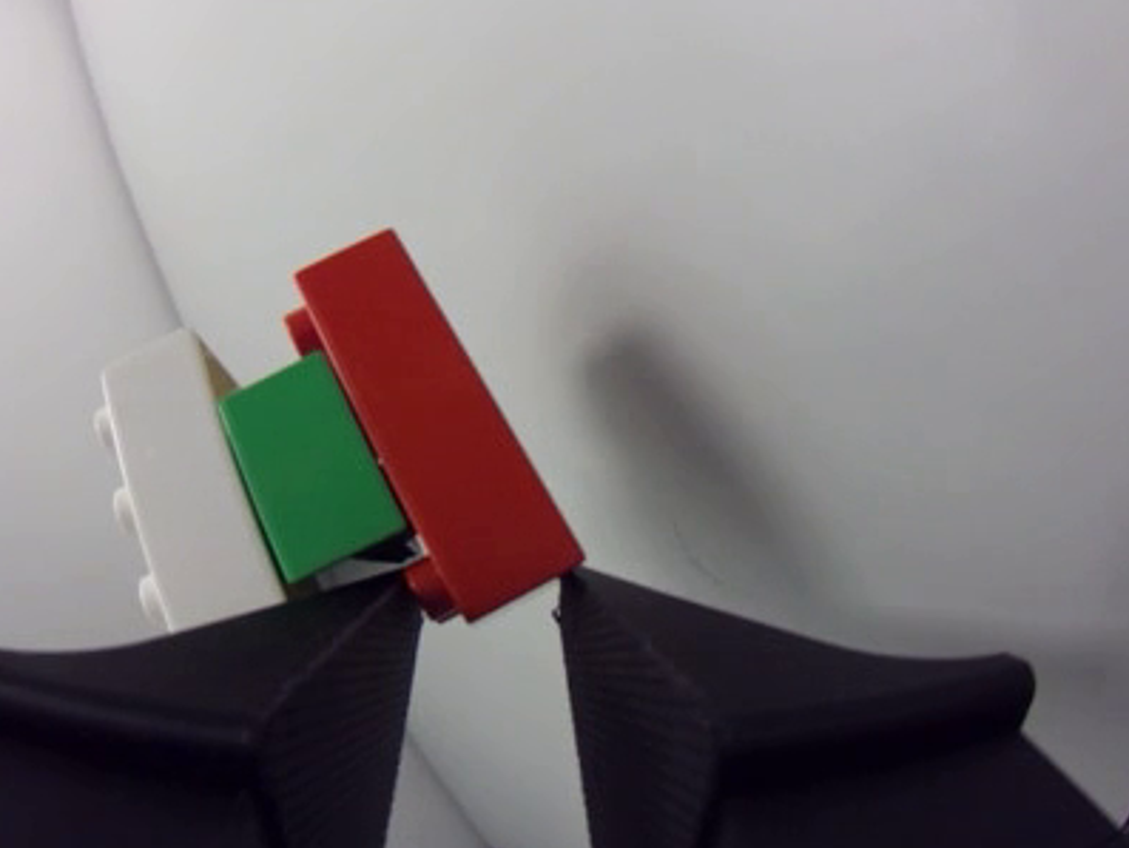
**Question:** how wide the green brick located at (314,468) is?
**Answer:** about 0.8 in

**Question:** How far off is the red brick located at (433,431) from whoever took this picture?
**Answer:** about 3.9 in

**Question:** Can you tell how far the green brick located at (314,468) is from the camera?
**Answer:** about 3.8 in

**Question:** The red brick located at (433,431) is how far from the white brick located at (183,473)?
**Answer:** about 1.6 in

